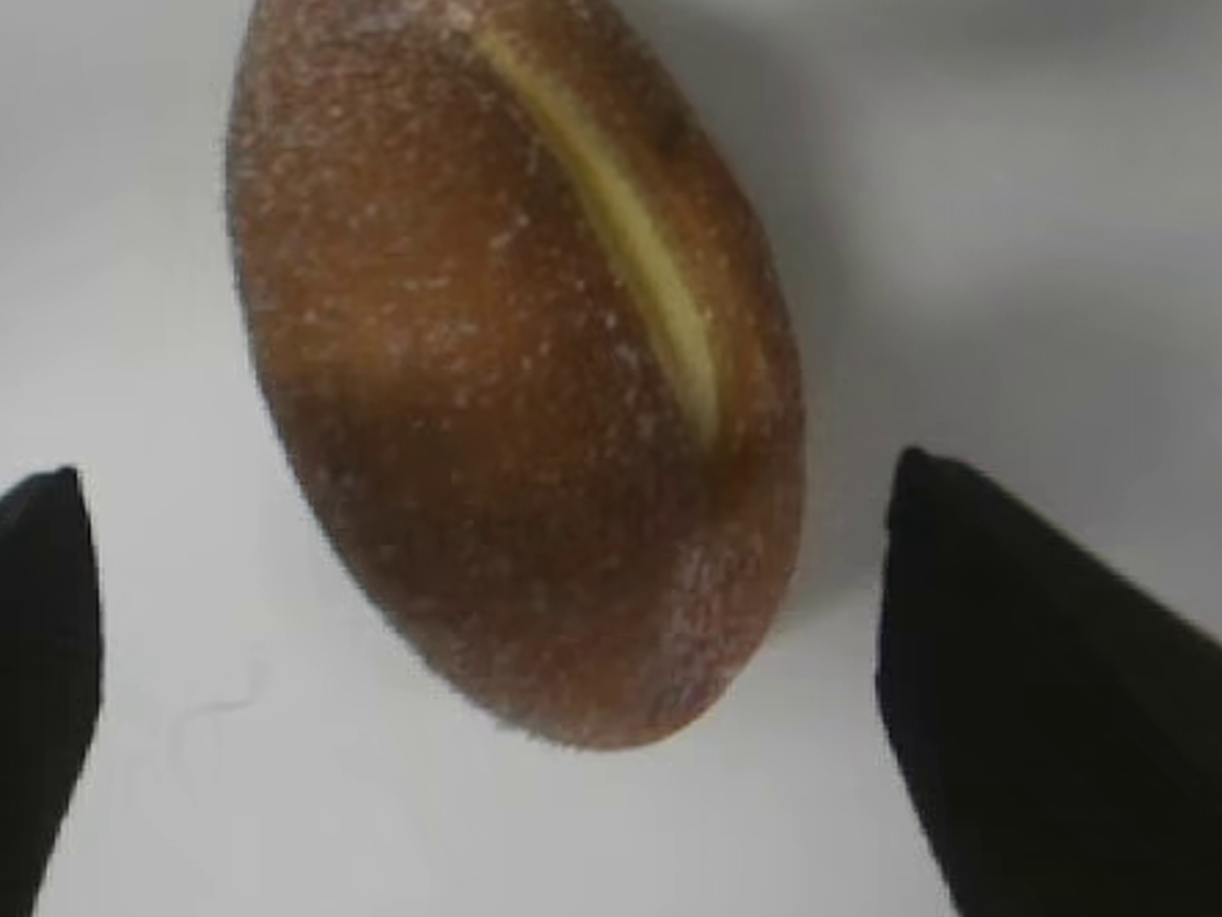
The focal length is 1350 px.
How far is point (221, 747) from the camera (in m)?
0.208
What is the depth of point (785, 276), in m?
0.206
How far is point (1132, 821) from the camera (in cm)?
7.9
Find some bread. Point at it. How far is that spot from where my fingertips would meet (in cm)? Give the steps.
Where the fingertips would meet: at (489, 557), depth ≈ 12.1 cm
Bread: at (524, 345), depth ≈ 14.2 cm
Ahead = object depth − fingertip depth = 14.2 − 12.1 = 2.1 cm
Right of the fingertips ≈ 0.4 cm
Down from the fingertips ≈ -1.8 cm
Straight-line distance = √(ahead² + right² + down²) = √(2.1² + 0.4² + (-1.8)²) = 2.8 cm
